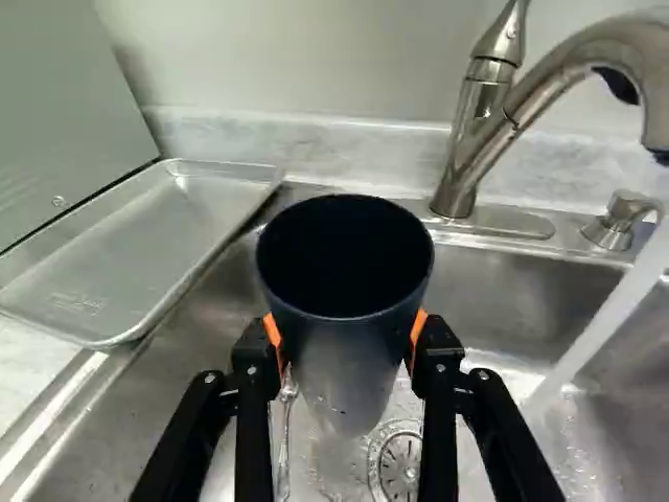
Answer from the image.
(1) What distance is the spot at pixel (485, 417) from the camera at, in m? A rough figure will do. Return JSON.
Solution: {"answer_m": 0.10}
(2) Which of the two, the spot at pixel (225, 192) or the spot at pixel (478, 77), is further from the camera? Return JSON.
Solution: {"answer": "spot at pixel (225, 192)"}
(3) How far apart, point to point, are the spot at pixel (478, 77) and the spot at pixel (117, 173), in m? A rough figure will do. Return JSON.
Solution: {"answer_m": 0.47}
